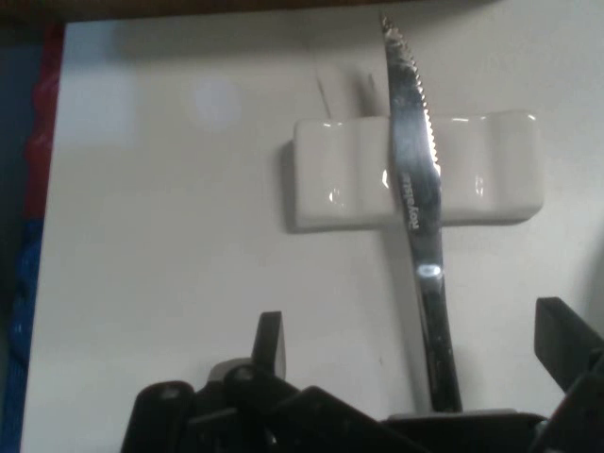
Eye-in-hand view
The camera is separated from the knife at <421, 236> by 23.4 cm.
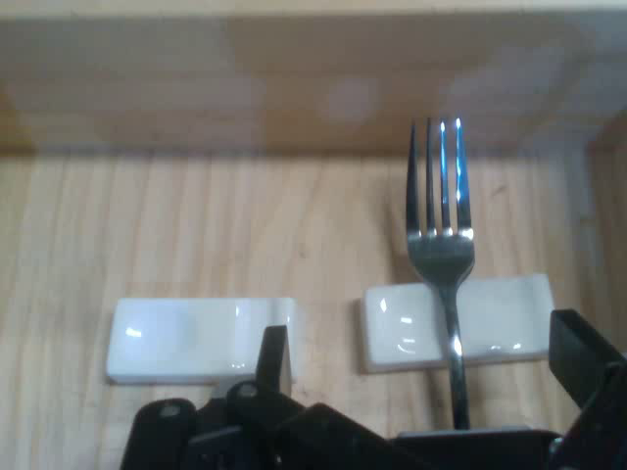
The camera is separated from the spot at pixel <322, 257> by 26.0 cm.
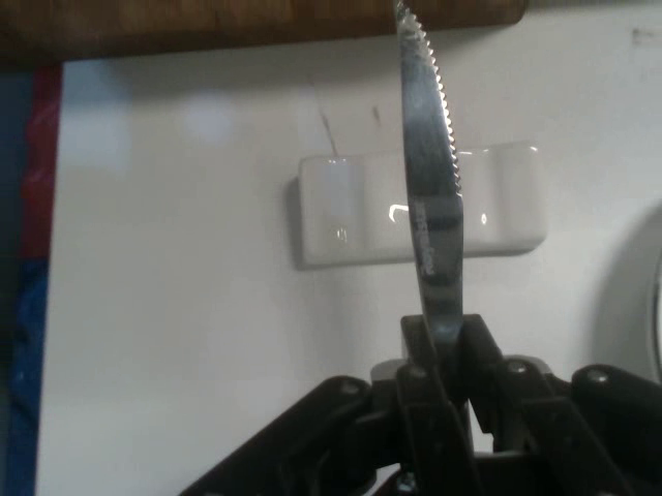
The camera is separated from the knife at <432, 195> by 16.4 cm.
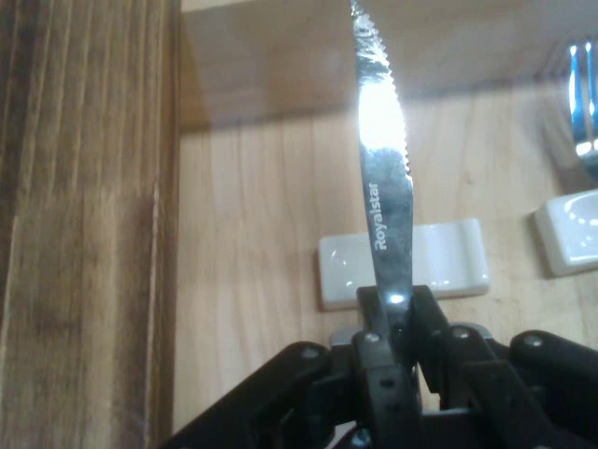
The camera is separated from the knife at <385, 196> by 16.9 cm.
